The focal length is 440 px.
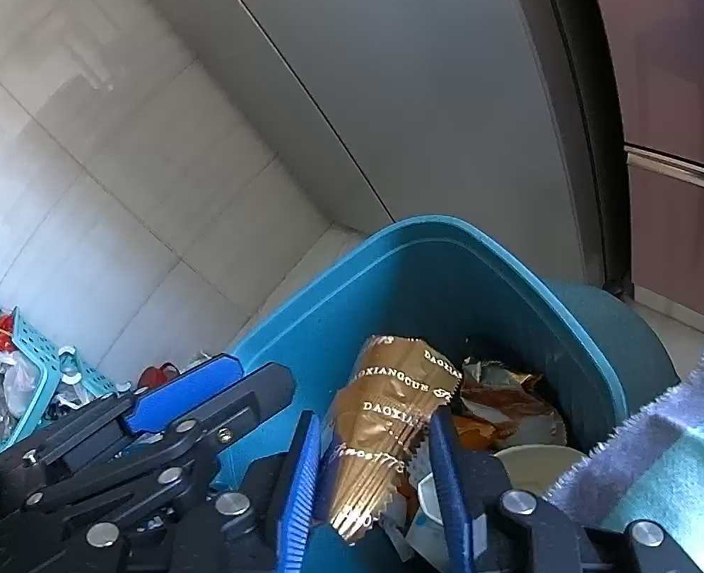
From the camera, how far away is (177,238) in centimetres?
119.7

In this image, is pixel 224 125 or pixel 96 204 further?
pixel 224 125

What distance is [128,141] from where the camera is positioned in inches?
39.76

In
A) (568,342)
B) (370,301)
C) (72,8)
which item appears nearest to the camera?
(568,342)

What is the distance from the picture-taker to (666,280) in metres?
0.61

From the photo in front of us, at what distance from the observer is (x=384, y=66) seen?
0.59 m

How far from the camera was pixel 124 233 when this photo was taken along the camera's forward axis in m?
1.09

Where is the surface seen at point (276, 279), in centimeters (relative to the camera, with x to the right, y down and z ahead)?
(-25.7, -2.4, 145.4)

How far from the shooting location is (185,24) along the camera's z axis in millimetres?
876

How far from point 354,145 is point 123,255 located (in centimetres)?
72.3

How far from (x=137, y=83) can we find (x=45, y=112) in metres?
0.26

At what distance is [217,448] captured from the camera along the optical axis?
0.437 ft

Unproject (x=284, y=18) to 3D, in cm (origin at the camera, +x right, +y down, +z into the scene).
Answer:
(-11.9, -45.9, 63.3)

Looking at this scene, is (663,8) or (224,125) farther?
(224,125)

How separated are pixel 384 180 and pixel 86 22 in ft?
2.90

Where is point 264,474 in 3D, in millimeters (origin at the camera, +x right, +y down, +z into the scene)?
(-20, 42, 91)

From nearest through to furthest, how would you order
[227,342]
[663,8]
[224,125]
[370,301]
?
[370,301]
[663,8]
[224,125]
[227,342]

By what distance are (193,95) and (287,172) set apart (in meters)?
0.39

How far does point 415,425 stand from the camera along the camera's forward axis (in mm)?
118

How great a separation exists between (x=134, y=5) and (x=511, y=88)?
993mm

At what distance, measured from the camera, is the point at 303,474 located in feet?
0.30

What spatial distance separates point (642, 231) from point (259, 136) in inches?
41.08

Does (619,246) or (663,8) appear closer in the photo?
(663,8)
